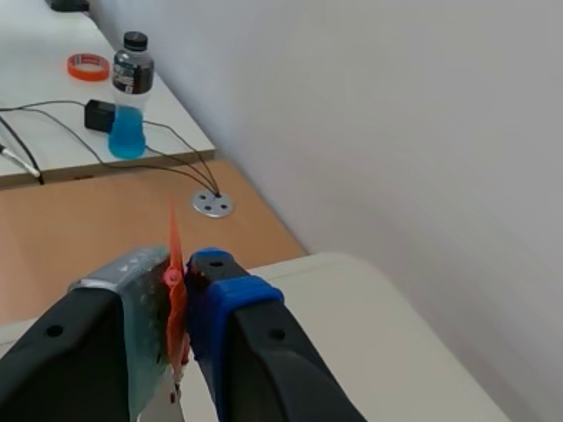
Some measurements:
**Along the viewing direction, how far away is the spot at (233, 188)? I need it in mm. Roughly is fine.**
1060 mm from the camera.

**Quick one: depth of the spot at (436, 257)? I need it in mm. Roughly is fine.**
It's about 735 mm away.

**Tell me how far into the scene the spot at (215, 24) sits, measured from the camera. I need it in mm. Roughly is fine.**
I'd estimate 1093 mm.

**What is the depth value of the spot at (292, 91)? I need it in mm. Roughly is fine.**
That's 931 mm.

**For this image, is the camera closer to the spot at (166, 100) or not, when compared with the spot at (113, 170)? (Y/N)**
N.

